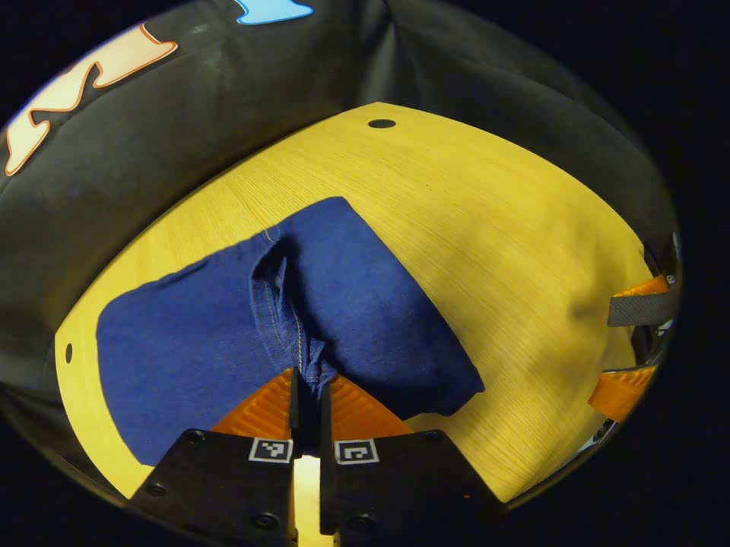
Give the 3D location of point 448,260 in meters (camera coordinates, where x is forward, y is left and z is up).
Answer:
(0.201, -0.072, 0.013)

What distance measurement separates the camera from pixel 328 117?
40.2 cm

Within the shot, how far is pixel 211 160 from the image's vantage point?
1.020 ft

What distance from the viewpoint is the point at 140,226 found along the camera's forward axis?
0.935 ft

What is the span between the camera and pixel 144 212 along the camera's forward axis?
0.275 metres

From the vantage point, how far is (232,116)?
27.7cm

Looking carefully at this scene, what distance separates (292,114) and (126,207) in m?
0.356

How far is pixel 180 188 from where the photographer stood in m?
0.302

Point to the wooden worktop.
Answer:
[514,228]

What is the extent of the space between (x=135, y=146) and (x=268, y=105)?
9.44 inches

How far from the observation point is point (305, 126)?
38.8cm

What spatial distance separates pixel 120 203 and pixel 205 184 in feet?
0.525

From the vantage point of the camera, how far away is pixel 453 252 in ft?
0.671

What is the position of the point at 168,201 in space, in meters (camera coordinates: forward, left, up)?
(0.299, 0.328, 0.147)

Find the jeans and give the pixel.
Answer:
(362,305)

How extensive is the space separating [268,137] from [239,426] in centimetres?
47.4
